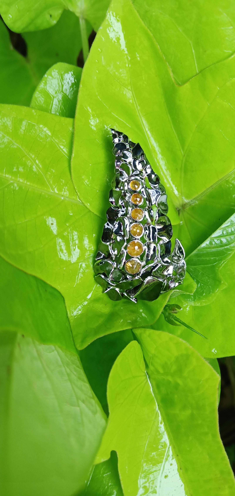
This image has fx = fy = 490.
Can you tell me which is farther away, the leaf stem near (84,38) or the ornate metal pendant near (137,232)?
The leaf stem is further.
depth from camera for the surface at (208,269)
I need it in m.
0.184 m from the camera.
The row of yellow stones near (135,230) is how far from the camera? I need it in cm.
Somewhere near 17.8 cm.
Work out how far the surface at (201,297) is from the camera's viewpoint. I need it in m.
It's 0.184 m away.
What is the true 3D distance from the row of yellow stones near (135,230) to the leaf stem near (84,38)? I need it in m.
Estimated: 0.104 m.
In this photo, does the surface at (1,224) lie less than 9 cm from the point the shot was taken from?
No
